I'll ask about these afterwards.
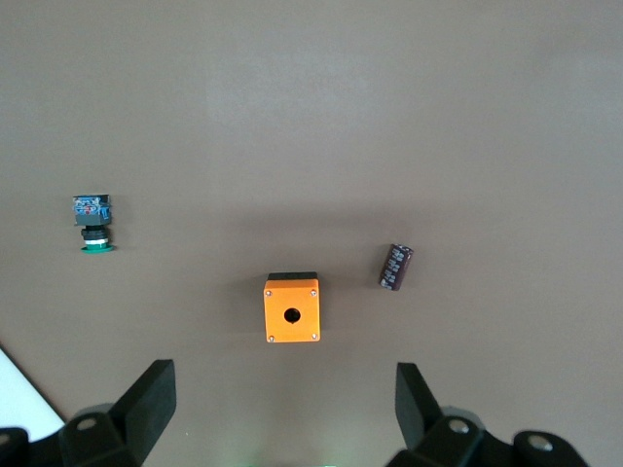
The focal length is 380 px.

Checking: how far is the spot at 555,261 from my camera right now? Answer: The spot at 555,261 sits about 55 cm away.
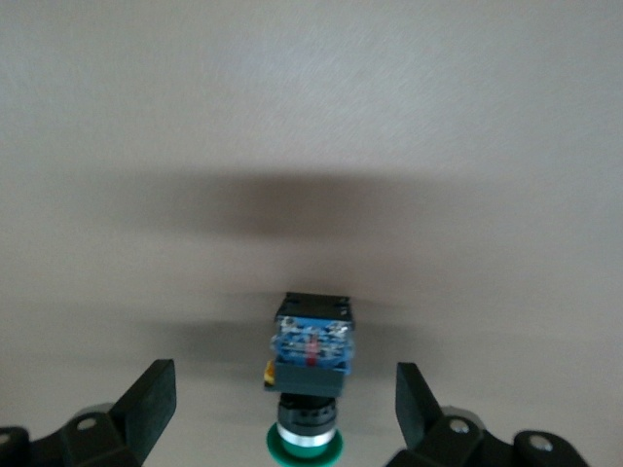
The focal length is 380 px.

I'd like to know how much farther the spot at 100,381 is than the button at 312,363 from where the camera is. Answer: By about 4 cm.
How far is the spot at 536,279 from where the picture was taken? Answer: The camera is 18 cm from the spot at 536,279.
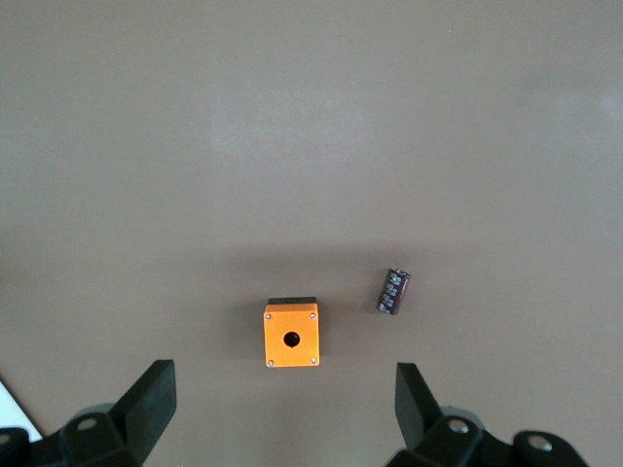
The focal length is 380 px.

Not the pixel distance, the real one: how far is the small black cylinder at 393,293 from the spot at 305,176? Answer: Around 21 cm, point to point.
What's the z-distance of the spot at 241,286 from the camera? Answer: Looks like 55 cm.
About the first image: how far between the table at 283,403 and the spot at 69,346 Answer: Somewhere around 34 cm.
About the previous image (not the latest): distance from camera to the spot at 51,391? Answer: I'd estimate 21 cm.
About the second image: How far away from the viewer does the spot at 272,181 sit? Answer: Close to 18 cm.
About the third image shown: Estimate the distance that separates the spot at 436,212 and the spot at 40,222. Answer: They're about 56 cm apart.
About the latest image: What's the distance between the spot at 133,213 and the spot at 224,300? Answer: Roughly 18 cm.
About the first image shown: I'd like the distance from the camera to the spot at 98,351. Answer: Looks like 57 cm.
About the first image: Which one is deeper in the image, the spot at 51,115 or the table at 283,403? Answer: The table at 283,403, by depth.
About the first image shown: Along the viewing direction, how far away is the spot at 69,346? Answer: The depth is 57 cm.
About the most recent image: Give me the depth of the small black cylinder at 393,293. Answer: It's 54 cm away.
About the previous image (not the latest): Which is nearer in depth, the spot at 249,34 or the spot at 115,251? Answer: The spot at 249,34, by the look of it.
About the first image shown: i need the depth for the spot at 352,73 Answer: It's about 48 cm away.
